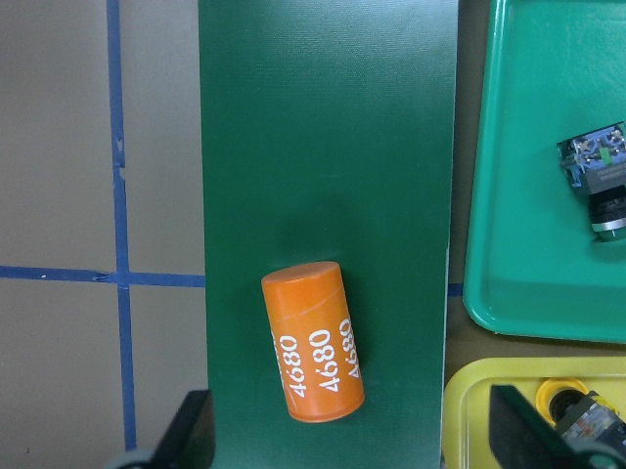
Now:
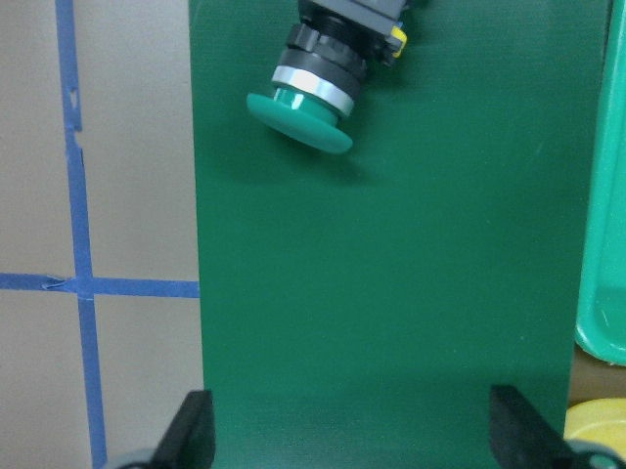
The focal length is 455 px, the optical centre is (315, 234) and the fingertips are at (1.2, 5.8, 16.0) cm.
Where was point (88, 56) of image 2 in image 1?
[131, 115]
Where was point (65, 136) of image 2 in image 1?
[112, 170]
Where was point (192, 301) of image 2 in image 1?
[201, 290]
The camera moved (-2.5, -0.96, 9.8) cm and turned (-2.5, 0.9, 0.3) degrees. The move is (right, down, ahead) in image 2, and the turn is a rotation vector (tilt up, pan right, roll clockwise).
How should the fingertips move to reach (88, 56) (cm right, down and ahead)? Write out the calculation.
Same point in image 1: (131, 115)
Lens distortion: small
With the camera's turn undone = (131, 115) rotated by (2.5, -0.9, -0.3) degrees = (120, 94)
Parallax in y = 94 − 56 = 38 px
Pixels from centre = 94 − 234 = -140 px
Depth = (focal length × move down − pixels from centre × move ahead) / parallax = (455 × (-0.96) − (-140) × 9.8) / 38 = (-436.8 − (-1372)) / 38 = 935.2 / 38 = 24.6 cm
Right of the camera = (x − centre x) × depth / focal length = (88 − 315) × 24.6 / 455 = -12.3 cm
Down from the camera = (y − centre y) × depth / focal length = (56 − 234) × 24.6 / 455 = -9.6 cm
Offset = (right, down, depth) − fingertips = (-12.3, -9.6, 24.6) − (1.2, 5.8, 16.0) = (-13.5, -15.4, 8.6) cm
Between the fingers? no
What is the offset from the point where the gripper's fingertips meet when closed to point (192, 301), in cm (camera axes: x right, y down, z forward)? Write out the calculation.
Same point in image 1: (201, 290)
Lens distortion: small
With the camera's turn undone = (201, 290) rotated by (2.5, -0.9, -0.3) degrees = (194, 271)
Parallax in y = 271 − 301 = -30 px
Pixels from centre = 271 − 234 = 37 px
Depth = (focal length × move down − pixels from centre × move ahead) / parallax = (455 × (-0.96) − 37 × 9.8) / (-30) = (-436.8 − 362.6) / (-30) = -799.4 / (-30) = 26.6 cm
Right of the camera = (x − centre x) × depth / focal length = (192 − 315) × 26.6 / 455 = -7.2 cm
Down from the camera = (y − centre y) × depth / focal length = (301 − 234) × 26.6 / 455 = 3.9 cm
Offset = (right, down, depth) − fingertips = (-7.2, 3.9, 26.6) − (1.2, 5.8, 16.0) = (-8.4, -1.9, 10.6) cm
Between the fingers? no
